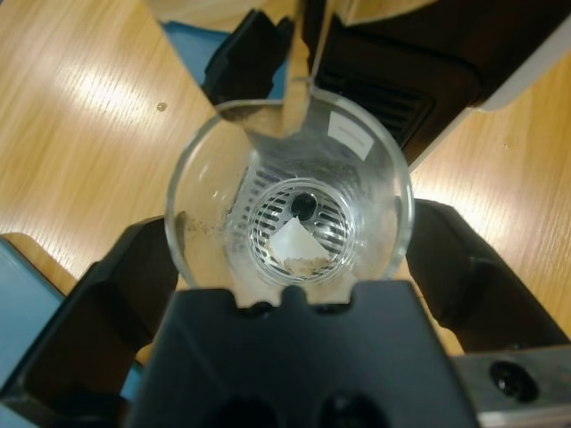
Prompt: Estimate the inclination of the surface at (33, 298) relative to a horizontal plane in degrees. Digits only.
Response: 1

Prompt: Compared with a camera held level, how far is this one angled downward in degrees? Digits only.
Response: 77

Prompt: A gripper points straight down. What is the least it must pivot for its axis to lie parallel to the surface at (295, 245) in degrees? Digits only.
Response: 84

